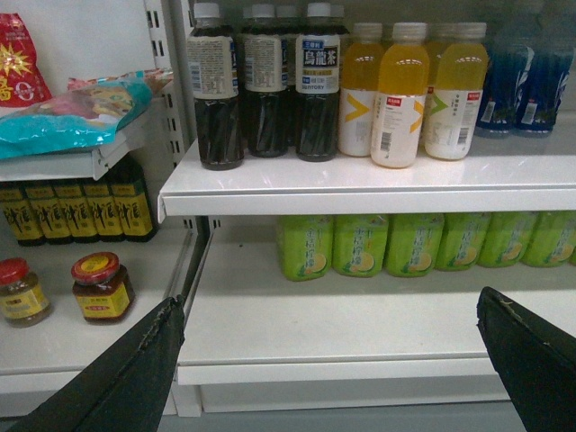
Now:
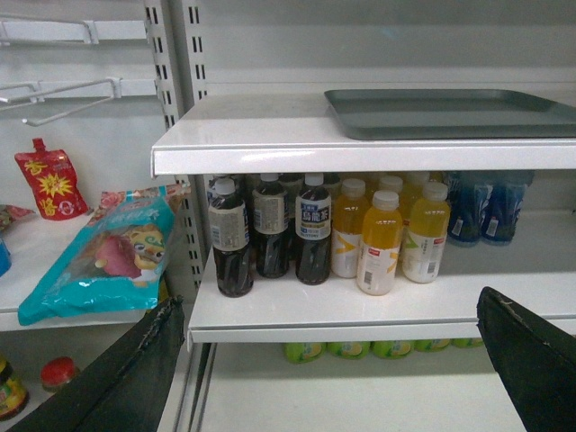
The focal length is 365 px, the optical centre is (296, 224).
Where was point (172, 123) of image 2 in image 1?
out of view
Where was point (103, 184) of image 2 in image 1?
[70, 70]
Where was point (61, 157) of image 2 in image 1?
[16, 23]
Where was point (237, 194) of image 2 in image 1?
[222, 24]
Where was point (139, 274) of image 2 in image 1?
[96, 117]
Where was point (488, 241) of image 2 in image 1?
[524, 132]
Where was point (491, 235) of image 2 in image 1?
[528, 123]
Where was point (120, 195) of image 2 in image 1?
[90, 83]
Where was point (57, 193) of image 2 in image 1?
[12, 71]
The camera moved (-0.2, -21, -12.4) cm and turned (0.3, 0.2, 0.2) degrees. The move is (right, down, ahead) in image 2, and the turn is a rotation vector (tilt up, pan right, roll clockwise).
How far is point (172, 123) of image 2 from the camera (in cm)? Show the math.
In image 1: out of view, so can't triangulate
Depth ≈ 79.0 cm
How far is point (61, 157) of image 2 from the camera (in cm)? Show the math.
In image 1: (16, 23)
Lens distortion: small
Corrected for the turn = (16, 23) rotated by (-0.3, -0.2, -0.2) degrees = (14, 26)
Shift in y = 26 − 157 = -131 px
Pixels from centre = 26 − 224 = -198 px
Depth = (focal length × move down − pixels from centre × move ahead) ÷ shift = (365 × (-21) − (-198) × (-12.4)) ÷ (-131) = (-7665 − 2455.2) ÷ (-131) = -10120.2 ÷ (-131) = 77.3 cm
